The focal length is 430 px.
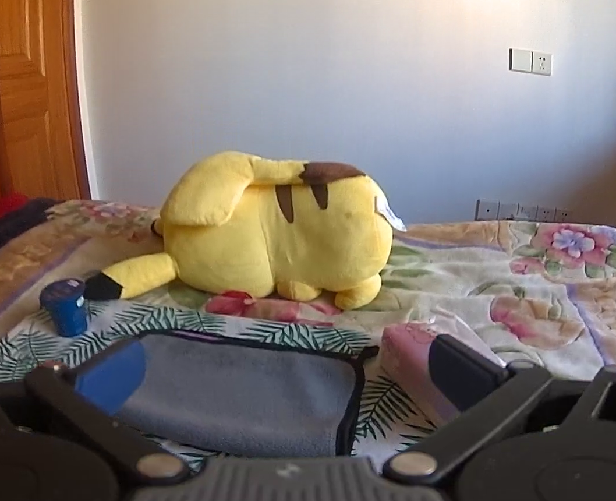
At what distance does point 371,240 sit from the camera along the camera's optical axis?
61.9 centimetres

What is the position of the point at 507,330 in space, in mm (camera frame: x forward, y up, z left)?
(571, -117, -290)

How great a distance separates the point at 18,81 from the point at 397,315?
157.3cm

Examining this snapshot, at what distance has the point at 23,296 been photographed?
0.60 meters

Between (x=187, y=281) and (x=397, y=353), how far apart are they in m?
0.36

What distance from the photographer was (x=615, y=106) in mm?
1244

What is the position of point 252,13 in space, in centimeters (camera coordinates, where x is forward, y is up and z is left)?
(141.1, 87.1, 19.8)

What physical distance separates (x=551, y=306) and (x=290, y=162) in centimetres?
47.8

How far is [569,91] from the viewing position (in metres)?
1.28

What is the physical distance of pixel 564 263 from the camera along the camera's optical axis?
0.73m

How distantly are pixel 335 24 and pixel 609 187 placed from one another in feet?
3.99

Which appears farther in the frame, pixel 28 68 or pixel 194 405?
pixel 28 68

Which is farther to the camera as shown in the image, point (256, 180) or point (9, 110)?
point (9, 110)

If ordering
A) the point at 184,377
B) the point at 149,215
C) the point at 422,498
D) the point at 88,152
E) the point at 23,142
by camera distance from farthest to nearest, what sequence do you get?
the point at 88,152 → the point at 23,142 → the point at 149,215 → the point at 184,377 → the point at 422,498

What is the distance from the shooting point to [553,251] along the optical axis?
0.76 metres

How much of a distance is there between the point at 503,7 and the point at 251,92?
990 millimetres

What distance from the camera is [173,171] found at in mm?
1738

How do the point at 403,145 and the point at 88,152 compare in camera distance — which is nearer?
the point at 403,145

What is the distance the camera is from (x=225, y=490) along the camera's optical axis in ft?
0.17

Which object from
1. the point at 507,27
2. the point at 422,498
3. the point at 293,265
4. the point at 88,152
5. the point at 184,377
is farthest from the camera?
the point at 88,152

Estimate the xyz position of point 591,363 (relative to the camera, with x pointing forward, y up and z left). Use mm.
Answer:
(482, -156, -387)

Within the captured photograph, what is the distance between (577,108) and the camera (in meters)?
1.29

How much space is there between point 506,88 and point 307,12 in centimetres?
75.9
